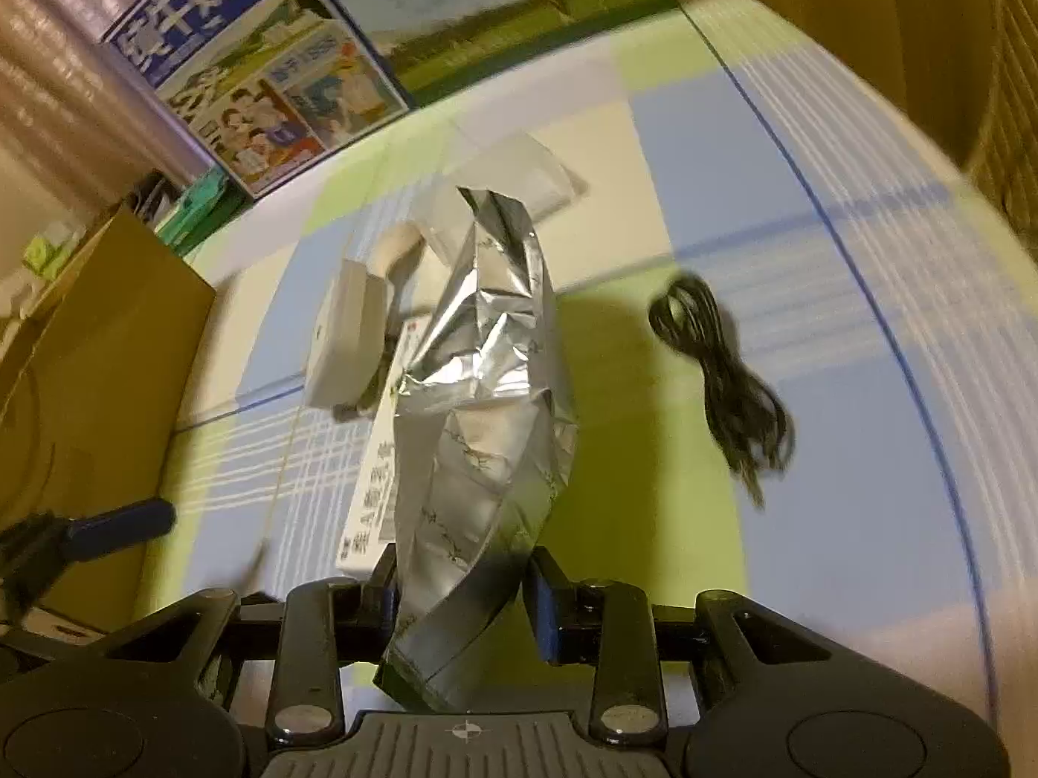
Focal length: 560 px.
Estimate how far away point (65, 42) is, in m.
0.99
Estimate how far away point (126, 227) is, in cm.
38.9
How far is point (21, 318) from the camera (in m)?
1.18
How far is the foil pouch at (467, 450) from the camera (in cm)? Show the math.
Actual size ≈ 4.3 cm
Edge pixels: (395, 442), (571, 463)
Size in the image = sqrt((571 - 395)^2 + (463 - 442)^2) = 177 px
Distance from the camera = focal length * actual size / size in the image = 560 * 4.3 / 177 = 13.6 cm
